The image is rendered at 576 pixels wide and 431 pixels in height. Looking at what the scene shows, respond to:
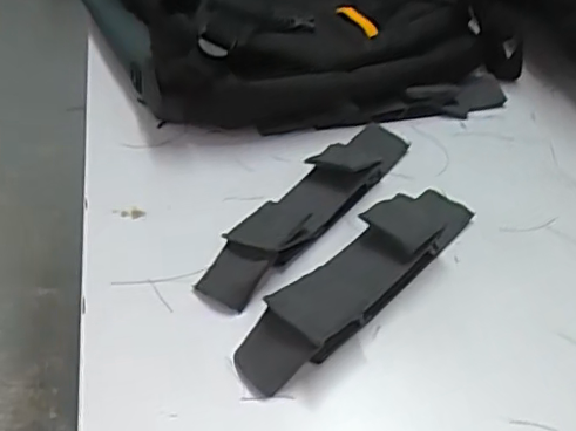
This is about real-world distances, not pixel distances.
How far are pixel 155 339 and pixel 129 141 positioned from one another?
23.6 cm

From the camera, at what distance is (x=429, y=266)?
0.490 m

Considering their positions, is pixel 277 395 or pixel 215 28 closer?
pixel 277 395

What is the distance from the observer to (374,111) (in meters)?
0.631

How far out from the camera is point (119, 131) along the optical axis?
24.69 inches

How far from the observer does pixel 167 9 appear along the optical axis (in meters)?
0.604

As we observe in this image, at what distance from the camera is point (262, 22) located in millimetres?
603

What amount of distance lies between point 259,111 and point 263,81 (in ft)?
0.150

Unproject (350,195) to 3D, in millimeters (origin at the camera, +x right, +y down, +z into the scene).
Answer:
(48, -16, 536)

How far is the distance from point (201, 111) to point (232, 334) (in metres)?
0.252

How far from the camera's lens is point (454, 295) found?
47.1 centimetres

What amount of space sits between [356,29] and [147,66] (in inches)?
7.77

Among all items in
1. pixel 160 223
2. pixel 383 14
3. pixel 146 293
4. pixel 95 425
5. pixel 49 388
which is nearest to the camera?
pixel 95 425

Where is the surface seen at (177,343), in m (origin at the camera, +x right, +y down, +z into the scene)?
(-0.070, 0.082, 0.441)

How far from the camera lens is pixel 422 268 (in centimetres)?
48.8

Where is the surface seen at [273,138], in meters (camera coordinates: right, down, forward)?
(-0.013, -0.068, 0.616)

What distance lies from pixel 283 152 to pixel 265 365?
22.9cm

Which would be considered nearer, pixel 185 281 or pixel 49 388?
pixel 185 281

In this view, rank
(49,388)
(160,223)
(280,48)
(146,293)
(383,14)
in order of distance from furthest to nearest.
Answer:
(49,388), (383,14), (280,48), (160,223), (146,293)

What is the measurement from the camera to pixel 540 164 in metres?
0.581

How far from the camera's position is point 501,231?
0.524 metres

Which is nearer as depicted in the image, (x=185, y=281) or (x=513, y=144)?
(x=185, y=281)

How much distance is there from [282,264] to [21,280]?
1.360 metres
